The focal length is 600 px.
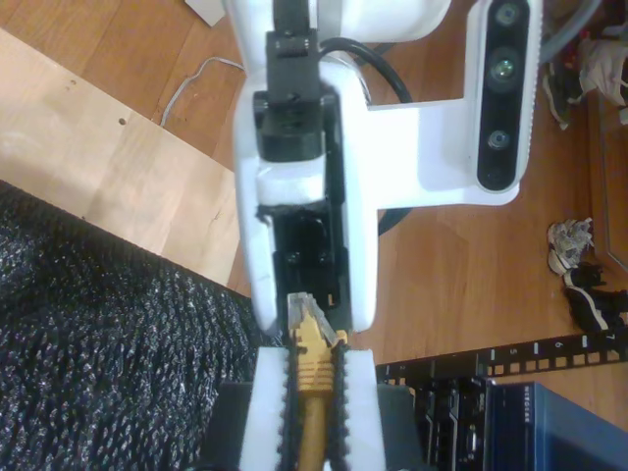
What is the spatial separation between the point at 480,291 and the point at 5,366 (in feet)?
7.310

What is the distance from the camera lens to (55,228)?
493 mm

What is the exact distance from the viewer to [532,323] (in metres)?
2.706

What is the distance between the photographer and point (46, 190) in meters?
0.602

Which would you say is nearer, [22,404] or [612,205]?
[22,404]

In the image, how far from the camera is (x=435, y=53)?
265.5 cm

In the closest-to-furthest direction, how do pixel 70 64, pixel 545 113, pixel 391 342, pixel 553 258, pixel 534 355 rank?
pixel 534 355, pixel 70 64, pixel 391 342, pixel 553 258, pixel 545 113

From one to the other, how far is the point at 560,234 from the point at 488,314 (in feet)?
2.912

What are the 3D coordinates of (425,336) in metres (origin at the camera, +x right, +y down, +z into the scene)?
(0.377, 0.372, 2.170)

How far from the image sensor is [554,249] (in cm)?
301.7

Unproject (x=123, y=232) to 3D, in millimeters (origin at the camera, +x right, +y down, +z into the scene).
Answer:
(-213, -2, 646)

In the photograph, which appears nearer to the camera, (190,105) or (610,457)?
(610,457)

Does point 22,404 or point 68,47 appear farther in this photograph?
point 68,47

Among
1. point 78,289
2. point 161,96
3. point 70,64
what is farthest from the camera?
point 161,96

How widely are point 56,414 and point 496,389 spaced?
0.368m

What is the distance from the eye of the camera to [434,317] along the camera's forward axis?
223.3cm

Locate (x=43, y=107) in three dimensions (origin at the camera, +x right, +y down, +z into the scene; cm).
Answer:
(-28.7, -13.0, 62.2)

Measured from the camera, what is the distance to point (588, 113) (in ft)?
12.519

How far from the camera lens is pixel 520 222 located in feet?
9.382

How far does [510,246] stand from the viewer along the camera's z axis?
2738 millimetres

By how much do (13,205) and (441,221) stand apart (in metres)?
2.071

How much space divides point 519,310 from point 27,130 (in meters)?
2.405

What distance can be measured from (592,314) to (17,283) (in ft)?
10.040
